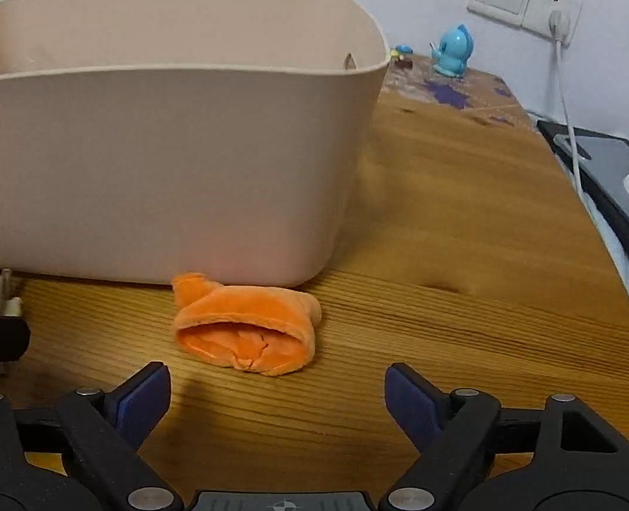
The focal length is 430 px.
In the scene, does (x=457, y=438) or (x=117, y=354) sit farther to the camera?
(x=117, y=354)

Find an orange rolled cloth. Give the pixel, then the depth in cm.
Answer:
(248, 329), 18.2 cm

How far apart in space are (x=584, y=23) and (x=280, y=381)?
67.0 cm

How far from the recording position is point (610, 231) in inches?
17.40

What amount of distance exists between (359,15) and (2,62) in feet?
0.937

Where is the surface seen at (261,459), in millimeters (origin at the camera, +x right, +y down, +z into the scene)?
(-20, 79, 157)

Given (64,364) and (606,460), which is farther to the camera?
(64,364)

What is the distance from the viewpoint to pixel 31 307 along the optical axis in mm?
189

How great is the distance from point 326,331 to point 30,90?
163 millimetres

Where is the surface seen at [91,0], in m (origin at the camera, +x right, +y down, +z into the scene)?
(-0.166, -0.197, 0.264)

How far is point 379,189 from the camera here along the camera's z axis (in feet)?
0.997

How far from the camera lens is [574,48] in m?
0.536

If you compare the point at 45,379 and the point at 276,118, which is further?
the point at 45,379

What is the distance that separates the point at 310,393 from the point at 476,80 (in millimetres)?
521

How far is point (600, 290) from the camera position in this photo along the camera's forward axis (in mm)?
262

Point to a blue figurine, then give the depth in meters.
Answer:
[451,52], 0.506 meters

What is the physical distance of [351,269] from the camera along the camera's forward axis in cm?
24.1

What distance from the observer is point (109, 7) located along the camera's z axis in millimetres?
271

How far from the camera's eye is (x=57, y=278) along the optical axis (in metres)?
0.205

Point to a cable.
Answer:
(560, 72)
